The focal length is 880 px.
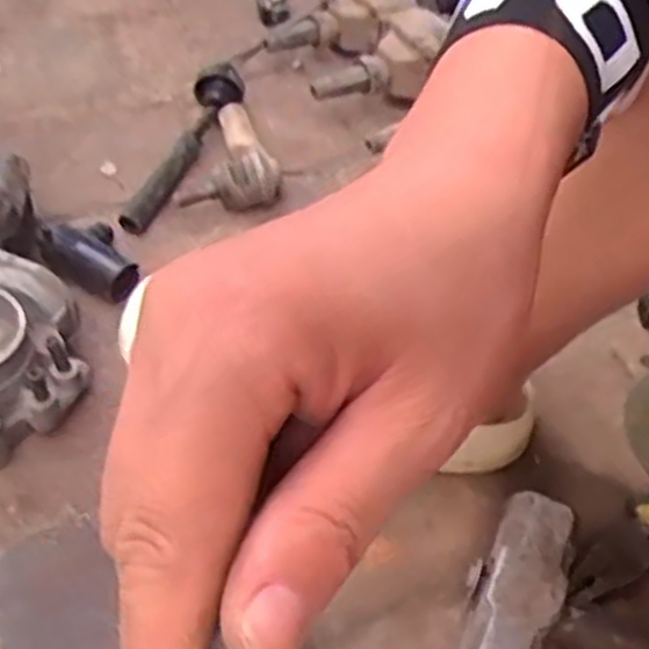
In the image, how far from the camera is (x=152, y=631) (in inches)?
6.15

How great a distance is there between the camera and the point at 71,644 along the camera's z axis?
39.6 cm

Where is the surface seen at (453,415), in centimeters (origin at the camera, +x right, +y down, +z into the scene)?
(2.6, 1.8, 17.8)

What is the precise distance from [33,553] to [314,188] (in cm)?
38.4

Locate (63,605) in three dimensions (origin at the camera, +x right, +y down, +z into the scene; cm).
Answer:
(-11.6, 12.5, 40.6)

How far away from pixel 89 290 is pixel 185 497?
1.500 feet

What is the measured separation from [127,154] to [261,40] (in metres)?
0.191

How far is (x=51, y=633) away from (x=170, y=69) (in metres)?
0.509

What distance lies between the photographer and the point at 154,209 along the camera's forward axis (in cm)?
64.3

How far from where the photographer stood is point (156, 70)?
0.758 metres

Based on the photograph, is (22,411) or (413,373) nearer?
(413,373)

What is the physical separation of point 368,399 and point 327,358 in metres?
0.015

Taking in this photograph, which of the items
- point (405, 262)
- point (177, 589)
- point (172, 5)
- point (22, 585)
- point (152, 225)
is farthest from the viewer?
point (172, 5)

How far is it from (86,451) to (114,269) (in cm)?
12.2

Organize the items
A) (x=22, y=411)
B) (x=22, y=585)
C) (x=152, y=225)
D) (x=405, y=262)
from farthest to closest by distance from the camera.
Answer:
(x=152, y=225) → (x=22, y=411) → (x=22, y=585) → (x=405, y=262)

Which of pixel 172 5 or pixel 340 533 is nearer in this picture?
pixel 340 533

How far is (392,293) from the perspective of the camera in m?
0.173

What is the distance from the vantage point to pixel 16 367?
19.28 inches

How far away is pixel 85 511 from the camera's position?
507 millimetres

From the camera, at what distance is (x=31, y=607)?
0.405m

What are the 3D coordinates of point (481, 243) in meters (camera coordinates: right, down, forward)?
(0.034, -0.018, 0.189)

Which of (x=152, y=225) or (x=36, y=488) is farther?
(x=152, y=225)

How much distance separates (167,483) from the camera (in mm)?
159
